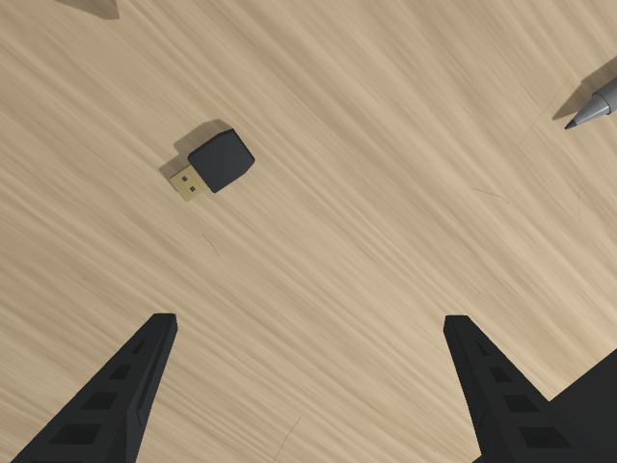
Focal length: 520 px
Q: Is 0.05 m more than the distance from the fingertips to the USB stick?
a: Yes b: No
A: b: No
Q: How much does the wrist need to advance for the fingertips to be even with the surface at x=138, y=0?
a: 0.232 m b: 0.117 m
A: b: 0.117 m
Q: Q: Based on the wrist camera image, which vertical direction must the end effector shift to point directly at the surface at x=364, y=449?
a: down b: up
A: a: down
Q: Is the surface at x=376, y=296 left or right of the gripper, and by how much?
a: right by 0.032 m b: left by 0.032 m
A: a: right by 0.032 m
